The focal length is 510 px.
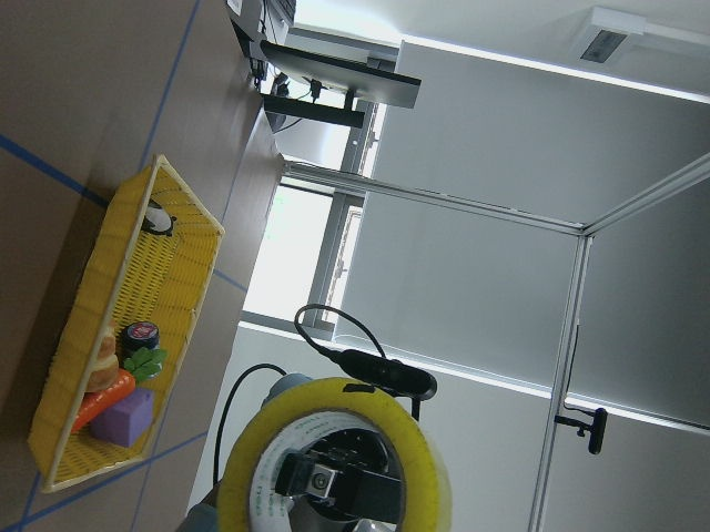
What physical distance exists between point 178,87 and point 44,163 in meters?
0.30

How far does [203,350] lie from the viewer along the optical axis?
1.19m

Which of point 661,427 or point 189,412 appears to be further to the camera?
point 661,427

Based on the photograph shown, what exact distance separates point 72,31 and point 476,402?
2378 mm

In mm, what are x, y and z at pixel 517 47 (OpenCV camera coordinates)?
(858, -1169, 2718)

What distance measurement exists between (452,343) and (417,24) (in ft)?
5.54

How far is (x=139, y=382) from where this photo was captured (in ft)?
2.48

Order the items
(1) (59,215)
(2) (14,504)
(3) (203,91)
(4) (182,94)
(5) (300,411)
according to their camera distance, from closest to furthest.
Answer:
(5) (300,411) → (1) (59,215) → (2) (14,504) → (4) (182,94) → (3) (203,91)

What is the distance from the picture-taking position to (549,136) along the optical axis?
2.81m

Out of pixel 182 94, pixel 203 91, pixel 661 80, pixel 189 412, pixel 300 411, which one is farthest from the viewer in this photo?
pixel 661 80

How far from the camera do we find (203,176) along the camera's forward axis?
935 mm

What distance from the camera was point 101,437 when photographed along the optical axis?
0.72 meters

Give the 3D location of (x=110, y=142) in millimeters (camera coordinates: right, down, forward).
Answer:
(-294, -151, 618)

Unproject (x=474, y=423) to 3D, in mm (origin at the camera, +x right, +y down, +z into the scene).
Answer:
(582, 762, 2517)

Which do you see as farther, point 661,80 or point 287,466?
point 661,80

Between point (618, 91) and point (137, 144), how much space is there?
2875 millimetres

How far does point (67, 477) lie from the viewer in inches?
24.15

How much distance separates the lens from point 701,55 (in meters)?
2.43

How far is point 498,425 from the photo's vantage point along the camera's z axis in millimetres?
2514

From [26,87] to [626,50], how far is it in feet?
8.85

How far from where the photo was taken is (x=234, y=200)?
115.4cm

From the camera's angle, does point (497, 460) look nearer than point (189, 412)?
No

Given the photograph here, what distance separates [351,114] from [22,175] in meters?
0.86
